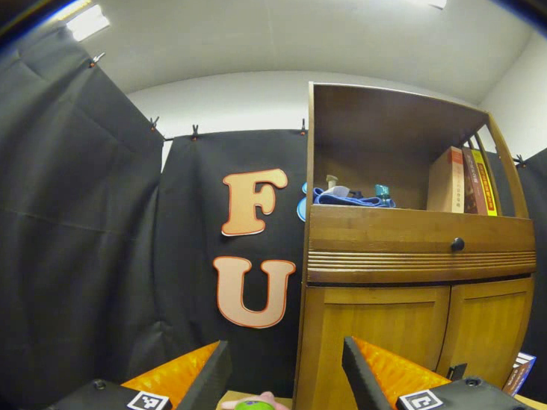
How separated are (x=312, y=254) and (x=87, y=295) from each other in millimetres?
692

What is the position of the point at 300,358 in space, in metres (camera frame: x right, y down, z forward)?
(0.046, 0.317, 0.352)

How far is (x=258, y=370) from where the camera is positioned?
2.423 ft

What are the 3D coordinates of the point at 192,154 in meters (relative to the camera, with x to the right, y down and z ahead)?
(-0.412, -0.302, 1.150)

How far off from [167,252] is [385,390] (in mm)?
1010

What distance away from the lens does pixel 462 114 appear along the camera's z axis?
0.55 meters

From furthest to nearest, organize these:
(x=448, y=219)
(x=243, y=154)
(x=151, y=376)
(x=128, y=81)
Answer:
(x=128, y=81), (x=243, y=154), (x=448, y=219), (x=151, y=376)

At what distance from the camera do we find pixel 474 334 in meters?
0.28

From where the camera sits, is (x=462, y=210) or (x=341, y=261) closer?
(x=341, y=261)

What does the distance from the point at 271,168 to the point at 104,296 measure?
885 mm

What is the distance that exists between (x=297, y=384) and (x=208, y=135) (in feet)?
4.18

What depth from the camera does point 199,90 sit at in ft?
6.83

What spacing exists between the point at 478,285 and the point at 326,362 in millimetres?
352

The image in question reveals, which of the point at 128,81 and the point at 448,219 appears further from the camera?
the point at 128,81

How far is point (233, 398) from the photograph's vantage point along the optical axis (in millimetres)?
661

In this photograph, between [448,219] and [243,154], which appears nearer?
[448,219]

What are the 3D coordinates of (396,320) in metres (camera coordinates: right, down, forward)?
(0.222, 0.231, 0.340)

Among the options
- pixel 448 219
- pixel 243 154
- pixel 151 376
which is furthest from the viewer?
pixel 243 154

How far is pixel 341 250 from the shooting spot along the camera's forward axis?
15.45 inches

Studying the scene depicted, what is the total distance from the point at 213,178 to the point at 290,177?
1.159 ft

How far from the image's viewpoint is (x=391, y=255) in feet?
1.23

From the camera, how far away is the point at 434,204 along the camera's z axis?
2.161 ft

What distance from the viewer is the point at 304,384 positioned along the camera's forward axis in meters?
0.33
